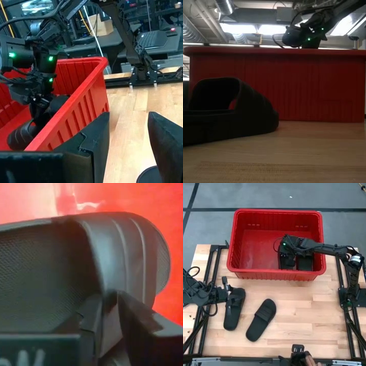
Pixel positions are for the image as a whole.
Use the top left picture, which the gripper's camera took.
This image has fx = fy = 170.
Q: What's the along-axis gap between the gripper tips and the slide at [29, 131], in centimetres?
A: The gripper's remaining advance to be level with the slide at [29, 131] is 29.0cm.
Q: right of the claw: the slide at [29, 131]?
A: No.
